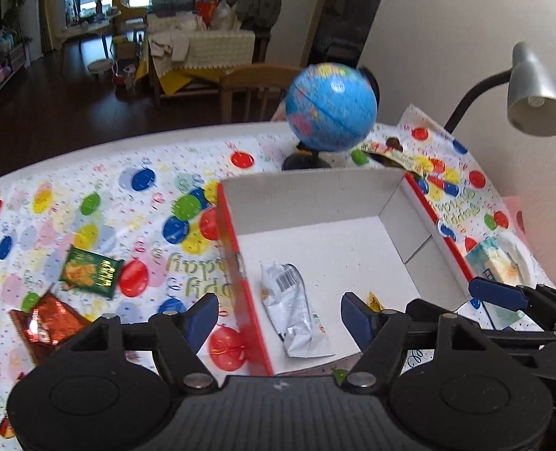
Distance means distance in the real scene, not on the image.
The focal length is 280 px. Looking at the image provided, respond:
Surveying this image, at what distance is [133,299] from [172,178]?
21.3 centimetres

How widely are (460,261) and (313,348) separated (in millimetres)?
219

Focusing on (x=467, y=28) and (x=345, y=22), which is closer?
(x=467, y=28)

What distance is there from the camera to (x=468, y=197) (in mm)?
527

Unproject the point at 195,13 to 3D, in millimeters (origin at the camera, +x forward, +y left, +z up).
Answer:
(1664, 648, 1678)

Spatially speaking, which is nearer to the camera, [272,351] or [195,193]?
[272,351]

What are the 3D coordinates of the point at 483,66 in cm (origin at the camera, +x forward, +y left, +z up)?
(54.4, -59.2, 46.5)

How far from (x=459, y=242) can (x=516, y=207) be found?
11.77 inches

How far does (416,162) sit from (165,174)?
508 mm

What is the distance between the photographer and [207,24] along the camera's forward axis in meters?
1.609

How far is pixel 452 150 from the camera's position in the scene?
0.557m

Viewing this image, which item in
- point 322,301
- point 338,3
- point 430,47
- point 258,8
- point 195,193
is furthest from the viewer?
point 338,3

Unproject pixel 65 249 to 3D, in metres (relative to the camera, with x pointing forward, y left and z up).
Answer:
(0.317, 0.306, -0.033)

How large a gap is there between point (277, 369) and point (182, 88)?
2.000 m

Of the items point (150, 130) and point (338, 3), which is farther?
point (338, 3)

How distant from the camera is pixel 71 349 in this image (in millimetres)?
62

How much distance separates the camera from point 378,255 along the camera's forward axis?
417 millimetres

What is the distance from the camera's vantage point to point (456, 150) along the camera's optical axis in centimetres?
55.0

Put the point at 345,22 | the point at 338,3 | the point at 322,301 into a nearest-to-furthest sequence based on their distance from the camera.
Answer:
the point at 322,301, the point at 345,22, the point at 338,3

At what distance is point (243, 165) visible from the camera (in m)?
0.483

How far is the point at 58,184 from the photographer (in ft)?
1.245

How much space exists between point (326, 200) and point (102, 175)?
1.232 ft

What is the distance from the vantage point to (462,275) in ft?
0.990
